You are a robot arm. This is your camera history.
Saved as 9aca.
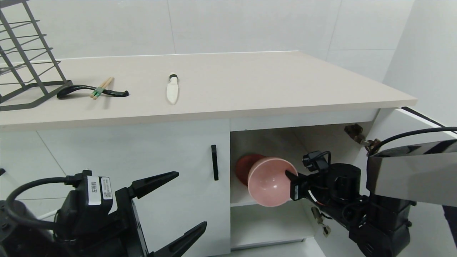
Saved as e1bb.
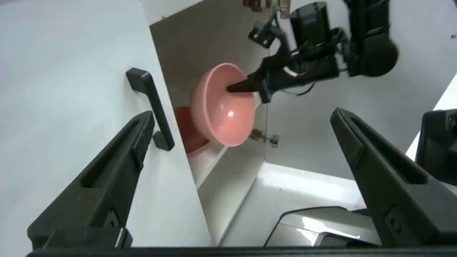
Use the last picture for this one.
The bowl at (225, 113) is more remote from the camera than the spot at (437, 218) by 40.6 cm.
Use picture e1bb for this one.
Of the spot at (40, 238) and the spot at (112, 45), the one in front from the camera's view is the spot at (40, 238).
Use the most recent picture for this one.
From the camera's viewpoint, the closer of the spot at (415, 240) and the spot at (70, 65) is the spot at (415, 240).
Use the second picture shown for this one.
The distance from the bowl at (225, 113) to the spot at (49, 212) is 41.2 cm.
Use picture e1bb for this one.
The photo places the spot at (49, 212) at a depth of 6.7 cm.
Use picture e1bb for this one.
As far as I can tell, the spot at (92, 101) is 19.5 cm from the camera.
